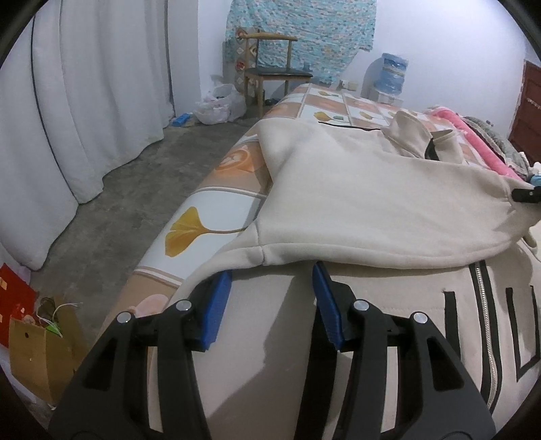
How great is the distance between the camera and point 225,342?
0.094 metres

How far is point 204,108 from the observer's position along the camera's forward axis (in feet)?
4.470

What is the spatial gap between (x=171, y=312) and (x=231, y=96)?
1708 millimetres

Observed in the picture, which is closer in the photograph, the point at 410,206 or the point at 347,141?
the point at 410,206

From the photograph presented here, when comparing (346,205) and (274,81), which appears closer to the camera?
(346,205)

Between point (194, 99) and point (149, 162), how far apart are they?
74.6cm

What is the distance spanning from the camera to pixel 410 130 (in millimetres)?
244

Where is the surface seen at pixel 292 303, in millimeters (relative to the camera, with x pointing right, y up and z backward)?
(12, -50, -113)

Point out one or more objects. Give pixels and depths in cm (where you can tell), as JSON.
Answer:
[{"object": "bed", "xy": [210, 216], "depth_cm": 16.3}, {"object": "wooden chair", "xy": [274, 74], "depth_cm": 113.6}, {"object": "water dispenser", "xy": [388, 78]}, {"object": "plastic bag", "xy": [221, 105], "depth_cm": 138.9}, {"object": "bare concrete floor", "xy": [128, 189], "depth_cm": 90.7}, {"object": "patterned turquoise cloth", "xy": [304, 34]}]

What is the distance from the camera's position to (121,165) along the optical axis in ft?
3.385

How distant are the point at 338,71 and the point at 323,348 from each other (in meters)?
2.142

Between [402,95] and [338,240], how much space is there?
2.135 m

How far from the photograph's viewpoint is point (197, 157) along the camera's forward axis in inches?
43.74

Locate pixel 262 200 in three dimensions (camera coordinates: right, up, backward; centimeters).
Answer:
(-0.7, 1.4, -17.7)

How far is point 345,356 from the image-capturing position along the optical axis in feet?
0.298

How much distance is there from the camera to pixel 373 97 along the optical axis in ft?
5.110

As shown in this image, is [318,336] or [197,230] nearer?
[318,336]

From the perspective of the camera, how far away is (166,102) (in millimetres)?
1334
